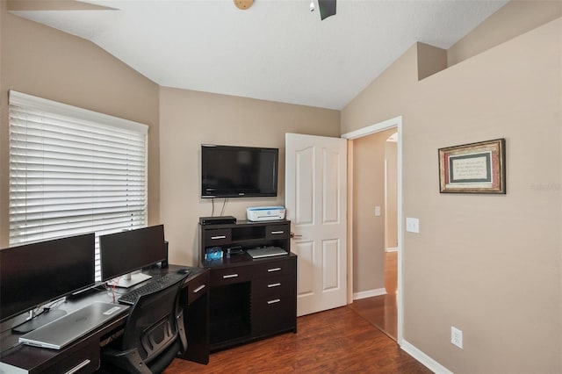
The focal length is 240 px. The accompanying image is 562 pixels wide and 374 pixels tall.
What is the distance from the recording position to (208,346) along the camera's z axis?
2.07 meters

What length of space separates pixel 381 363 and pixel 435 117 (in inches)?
82.9

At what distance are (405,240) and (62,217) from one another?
272 centimetres

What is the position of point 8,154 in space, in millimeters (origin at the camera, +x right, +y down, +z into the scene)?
(-1514, -178, 1355)

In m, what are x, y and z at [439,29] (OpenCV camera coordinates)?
(1.33, -1.32, 2.04)

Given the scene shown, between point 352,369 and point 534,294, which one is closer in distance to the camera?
point 534,294

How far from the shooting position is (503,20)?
186cm

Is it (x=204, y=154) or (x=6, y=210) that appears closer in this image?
(x=6, y=210)

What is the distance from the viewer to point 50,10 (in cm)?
145

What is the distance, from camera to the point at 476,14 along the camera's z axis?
1928mm

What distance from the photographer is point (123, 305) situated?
1.46m

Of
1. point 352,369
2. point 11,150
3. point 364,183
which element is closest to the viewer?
point 11,150

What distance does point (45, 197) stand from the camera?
1.54 metres

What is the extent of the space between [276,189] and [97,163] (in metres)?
1.65

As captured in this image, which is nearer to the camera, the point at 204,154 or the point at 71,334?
the point at 71,334

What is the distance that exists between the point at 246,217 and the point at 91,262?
1.48m

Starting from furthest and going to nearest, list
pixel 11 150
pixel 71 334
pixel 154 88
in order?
pixel 154 88, pixel 11 150, pixel 71 334

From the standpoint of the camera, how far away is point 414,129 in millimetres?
2180

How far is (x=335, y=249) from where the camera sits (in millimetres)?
2994

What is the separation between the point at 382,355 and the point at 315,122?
255 centimetres

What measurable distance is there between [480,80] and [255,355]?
2794mm

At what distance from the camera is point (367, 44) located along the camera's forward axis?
7.09 ft

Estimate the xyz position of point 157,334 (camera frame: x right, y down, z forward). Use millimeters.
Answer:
(-745, 888, 1474)
